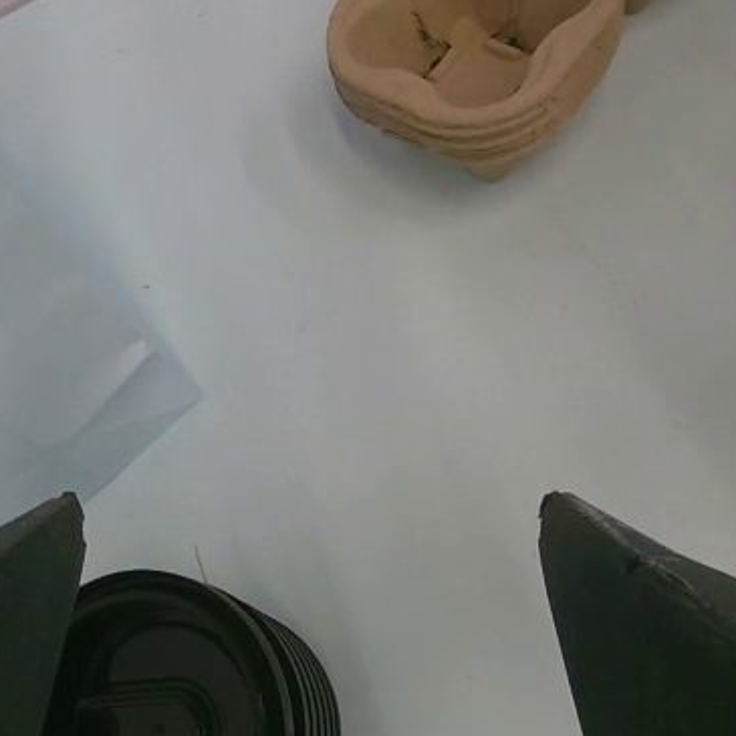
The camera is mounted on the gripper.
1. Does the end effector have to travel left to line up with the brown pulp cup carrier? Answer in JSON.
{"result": false}
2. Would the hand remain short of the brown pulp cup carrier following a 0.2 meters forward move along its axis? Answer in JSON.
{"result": true}
